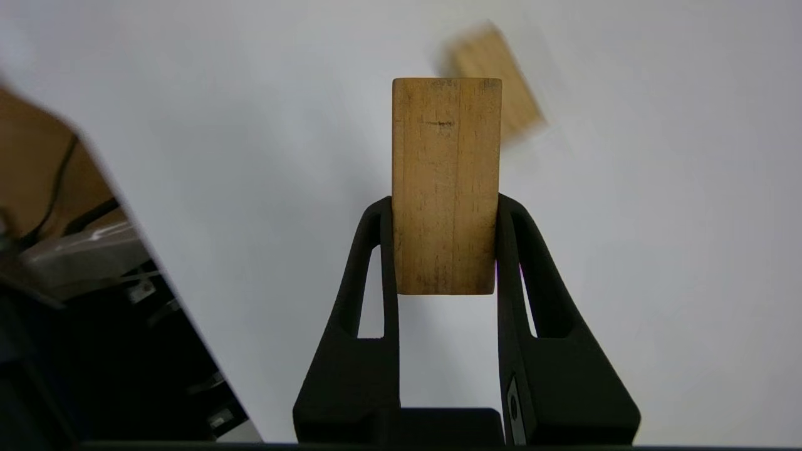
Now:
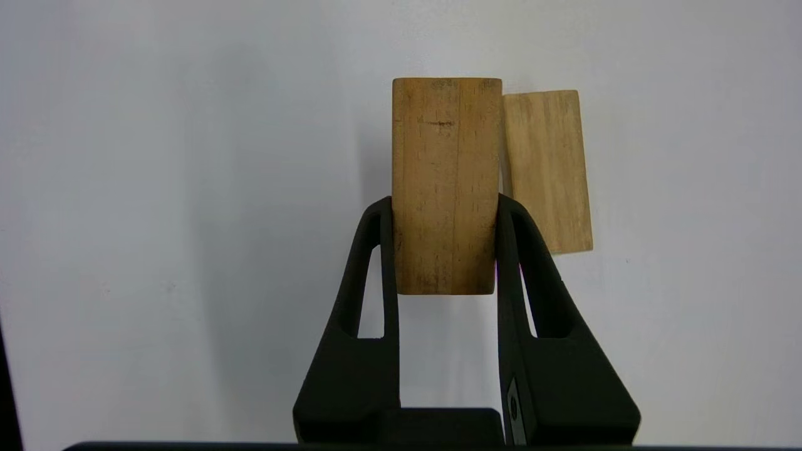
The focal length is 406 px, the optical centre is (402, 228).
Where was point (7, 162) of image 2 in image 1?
[176, 219]
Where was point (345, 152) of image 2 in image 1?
[385, 136]
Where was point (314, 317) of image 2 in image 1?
hidden
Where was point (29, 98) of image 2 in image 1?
[174, 174]
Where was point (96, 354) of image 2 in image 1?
[274, 323]
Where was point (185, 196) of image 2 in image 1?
[293, 202]
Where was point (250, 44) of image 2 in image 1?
[297, 88]
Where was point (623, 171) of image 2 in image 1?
[577, 81]
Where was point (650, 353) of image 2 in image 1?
[641, 199]
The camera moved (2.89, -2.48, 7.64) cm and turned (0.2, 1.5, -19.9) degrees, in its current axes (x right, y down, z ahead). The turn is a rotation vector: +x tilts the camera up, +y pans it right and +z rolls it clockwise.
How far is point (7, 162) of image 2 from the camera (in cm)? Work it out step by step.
In image 1: (176, 219)
Lens distortion: small
Without the rotation = (176, 219) rotated by (-0.2, -1.5, 19.9) degrees = (179, 141)
Shift in x = 179 - 7 = 172 px
Pixels from centre = 179 - 402 = -223 px
Depth = (focal length * move right - pixels from centre * move ahead) / shift = (406 * 2.89 - (-223) * 7.64) / 172 = (1173.34 - (-1703.72)) / 172 = 2877.06 / 172 = 16.7 cm
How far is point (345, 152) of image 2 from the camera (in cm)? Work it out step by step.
In image 1: (385, 136)
Lens distortion: small
Without the rotation = (385, 136) rotated by (-0.2, -1.5, 19.9) degrees = (407, 135)
Shift in x = 407 - 345 = 62 px
Pixels from centre = 407 - 402 = 5 px
Depth = (focal length * move right - pixels from centre * move ahead) / shift = (406 * 2.89 - 5 * 7.64) / 62 = (1173.34 - 38.2) / 62 = 1135.14 / 62 = 18.3 cm
